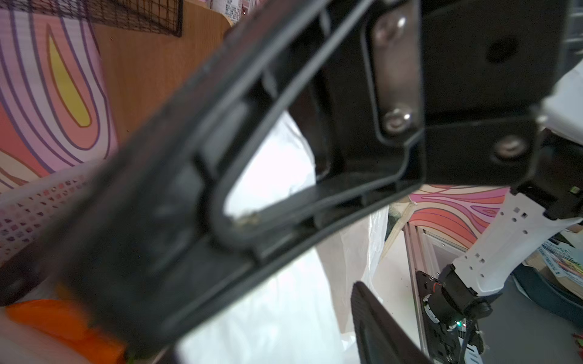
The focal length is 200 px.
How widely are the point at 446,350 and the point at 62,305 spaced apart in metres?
0.66

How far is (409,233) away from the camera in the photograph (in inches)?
27.22

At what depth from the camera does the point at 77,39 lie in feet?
1.10

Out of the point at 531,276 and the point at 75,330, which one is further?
the point at 531,276

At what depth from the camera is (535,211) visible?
10.77 inches

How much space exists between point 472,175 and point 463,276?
437 millimetres

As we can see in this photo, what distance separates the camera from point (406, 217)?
0.34 metres

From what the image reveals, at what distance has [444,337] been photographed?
430 mm

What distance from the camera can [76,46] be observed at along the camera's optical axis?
0.34 metres

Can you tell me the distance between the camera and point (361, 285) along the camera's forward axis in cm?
8.7

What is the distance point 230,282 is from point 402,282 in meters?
0.62

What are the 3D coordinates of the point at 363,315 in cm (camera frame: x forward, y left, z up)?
(8.0, -2.8, -5.0)

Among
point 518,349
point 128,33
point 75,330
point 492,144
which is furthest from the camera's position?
point 518,349

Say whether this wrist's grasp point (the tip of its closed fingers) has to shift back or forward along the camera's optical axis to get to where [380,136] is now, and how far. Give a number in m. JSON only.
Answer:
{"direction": "back", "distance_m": 0.036}

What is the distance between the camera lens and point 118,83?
0.37 m

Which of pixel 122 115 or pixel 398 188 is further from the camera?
pixel 122 115

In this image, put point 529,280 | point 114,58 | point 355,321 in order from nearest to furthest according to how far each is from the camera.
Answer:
point 355,321
point 114,58
point 529,280

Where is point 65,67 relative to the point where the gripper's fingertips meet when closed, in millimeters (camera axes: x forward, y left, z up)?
(241, 374, 223)

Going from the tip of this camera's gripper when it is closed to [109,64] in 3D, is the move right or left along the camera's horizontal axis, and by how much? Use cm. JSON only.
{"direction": "left", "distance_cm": 32.5}

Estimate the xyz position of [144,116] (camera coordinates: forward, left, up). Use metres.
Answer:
(0.383, 0.279, 0.109)

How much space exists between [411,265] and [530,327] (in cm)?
30.4

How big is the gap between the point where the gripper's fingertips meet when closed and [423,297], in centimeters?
55.4

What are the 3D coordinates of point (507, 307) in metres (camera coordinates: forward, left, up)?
(0.551, -0.580, -0.326)

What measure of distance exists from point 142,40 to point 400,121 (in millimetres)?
410

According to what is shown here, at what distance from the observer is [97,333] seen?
26.4cm

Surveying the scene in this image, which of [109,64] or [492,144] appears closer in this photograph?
[492,144]

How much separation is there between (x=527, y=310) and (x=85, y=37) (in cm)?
117.0
